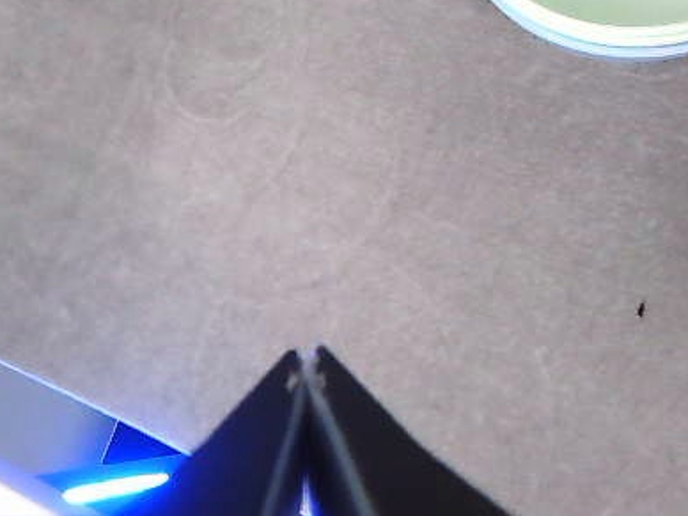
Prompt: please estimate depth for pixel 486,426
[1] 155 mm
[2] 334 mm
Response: [2] 334 mm

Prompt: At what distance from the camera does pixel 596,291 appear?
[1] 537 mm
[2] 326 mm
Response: [2] 326 mm

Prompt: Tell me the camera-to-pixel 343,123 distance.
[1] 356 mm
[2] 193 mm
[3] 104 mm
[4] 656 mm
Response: [1] 356 mm

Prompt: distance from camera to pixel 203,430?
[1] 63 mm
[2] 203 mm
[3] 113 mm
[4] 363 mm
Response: [4] 363 mm

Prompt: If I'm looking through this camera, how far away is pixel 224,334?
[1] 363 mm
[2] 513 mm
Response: [1] 363 mm

